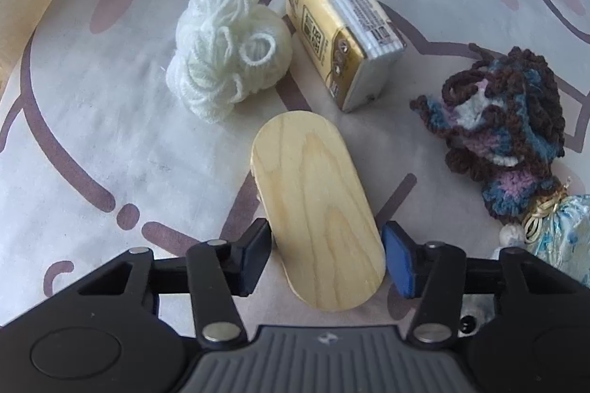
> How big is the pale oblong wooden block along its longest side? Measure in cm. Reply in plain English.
Around 8.8 centimeters, longest side.
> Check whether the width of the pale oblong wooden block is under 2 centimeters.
No.
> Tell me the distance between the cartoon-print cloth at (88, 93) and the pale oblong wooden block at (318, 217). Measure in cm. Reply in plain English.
Roughly 15.1 centimeters.
